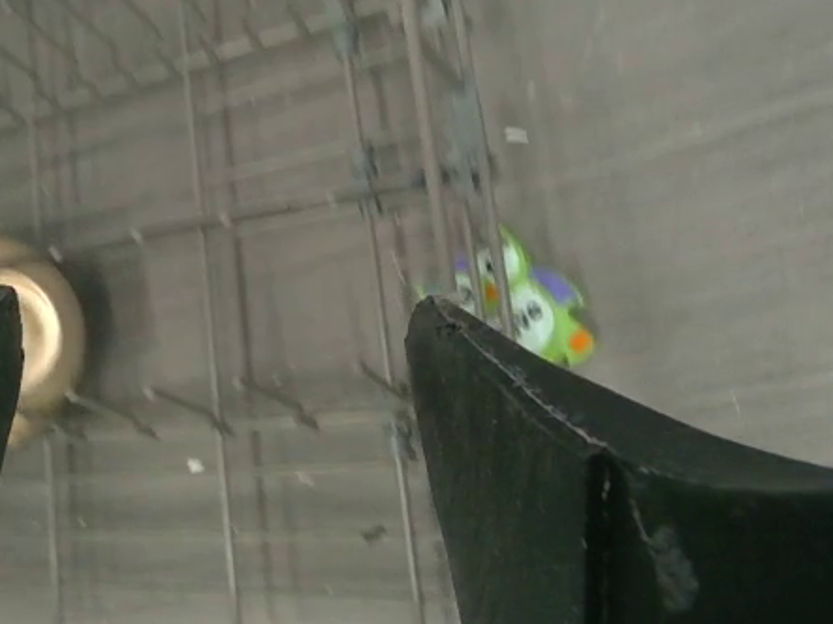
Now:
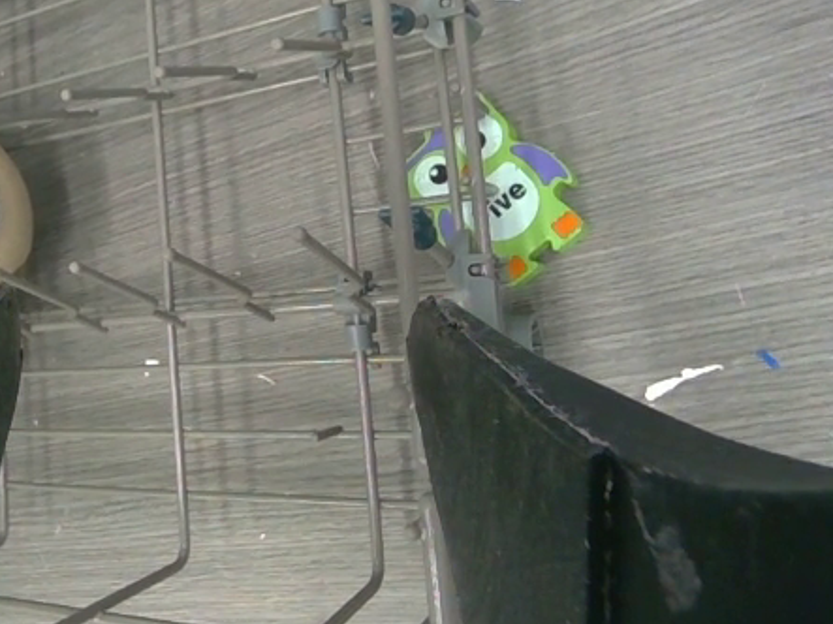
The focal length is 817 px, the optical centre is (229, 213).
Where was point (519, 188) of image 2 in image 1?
[537, 309]
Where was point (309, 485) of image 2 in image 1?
[352, 583]
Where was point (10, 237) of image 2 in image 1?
[70, 355]
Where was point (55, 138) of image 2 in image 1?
[99, 255]
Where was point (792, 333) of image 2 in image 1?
[785, 438]
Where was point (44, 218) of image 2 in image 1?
[92, 332]
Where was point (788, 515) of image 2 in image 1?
on the gripper
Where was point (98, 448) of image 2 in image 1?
[147, 550]
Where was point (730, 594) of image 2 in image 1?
on the gripper
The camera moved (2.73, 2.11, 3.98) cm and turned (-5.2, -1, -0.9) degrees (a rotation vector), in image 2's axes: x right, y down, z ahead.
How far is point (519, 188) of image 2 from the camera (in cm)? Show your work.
Same point in image 1: (537, 309)
Lens distortion: small
With the camera's turn undone = (537, 309) rotated by (5.2, 1, 0.9) degrees = (550, 240)
Shift in y = 240 - 188 = 52 px
Pixels from centre = 240 - 213 = 27 px
Depth = (focal length * move down - pixels from centre * move ahead) / shift = (817 * 2.11 - 27 * 3.98) / 52 = (1723.87 - 107.46) / 52 = 1616.41 / 52 = 31.1 cm
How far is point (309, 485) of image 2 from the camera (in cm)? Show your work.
Same point in image 1: (352, 583)
Lens distortion: small
With the camera's turn undone = (352, 583) rotated by (5.2, 1, 0.9) degrees = (357, 500)
Shift in x = 357 - 309 = 48 px
Pixels from centre = 357 - 229 = 128 px
Depth = (focal length * move right - pixels from centre * move ahead) / shift = (817 * 2.73 - 128 * 3.98) / 48 = (2230.41 - 509.44) / 48 = 1720.97 / 48 = 35.9 cm
